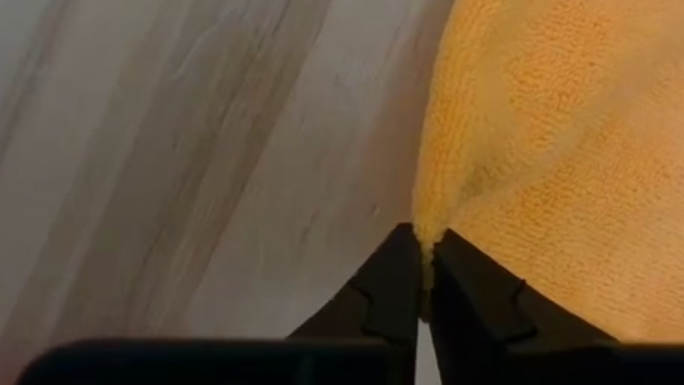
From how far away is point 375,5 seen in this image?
109 millimetres

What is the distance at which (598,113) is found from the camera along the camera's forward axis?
0.109 meters

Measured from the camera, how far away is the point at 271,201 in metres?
0.113

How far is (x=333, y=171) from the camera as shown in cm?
11.5

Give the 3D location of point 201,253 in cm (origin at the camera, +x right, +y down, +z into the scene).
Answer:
(-3.1, 1.4, 11.2)

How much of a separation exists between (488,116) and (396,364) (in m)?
0.082

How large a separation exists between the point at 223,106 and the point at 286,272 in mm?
41

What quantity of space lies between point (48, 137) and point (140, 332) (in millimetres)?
46

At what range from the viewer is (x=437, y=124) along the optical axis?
107 millimetres

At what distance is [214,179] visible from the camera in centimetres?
11.0

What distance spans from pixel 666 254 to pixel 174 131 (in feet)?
0.405

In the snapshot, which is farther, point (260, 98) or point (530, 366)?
point (260, 98)

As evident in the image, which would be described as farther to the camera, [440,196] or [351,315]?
[440,196]

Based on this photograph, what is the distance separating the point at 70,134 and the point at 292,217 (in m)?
0.049

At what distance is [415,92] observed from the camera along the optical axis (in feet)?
0.377

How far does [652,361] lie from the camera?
0.109 feet

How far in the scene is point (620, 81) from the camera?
10.9 cm

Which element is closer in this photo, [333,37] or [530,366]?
[530,366]

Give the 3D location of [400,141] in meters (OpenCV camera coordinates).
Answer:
(0.014, -0.012, 0.116)

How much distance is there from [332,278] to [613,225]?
71mm

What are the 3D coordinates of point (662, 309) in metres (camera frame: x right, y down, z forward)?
(0.084, 0.031, 0.120)
